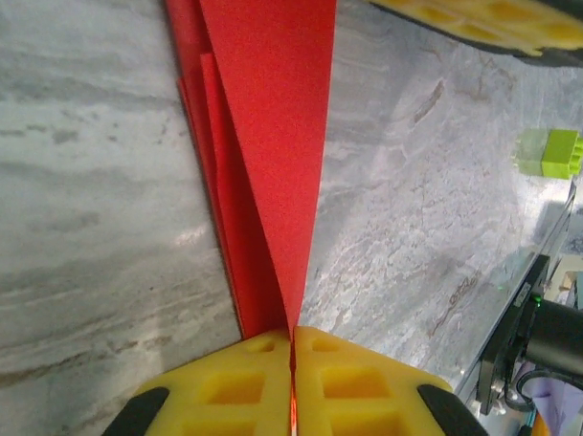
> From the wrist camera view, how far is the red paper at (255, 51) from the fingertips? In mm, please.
68
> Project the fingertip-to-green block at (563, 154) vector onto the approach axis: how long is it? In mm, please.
224
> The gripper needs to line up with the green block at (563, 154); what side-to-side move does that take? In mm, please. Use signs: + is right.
+223
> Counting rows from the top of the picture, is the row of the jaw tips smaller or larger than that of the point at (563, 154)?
larger
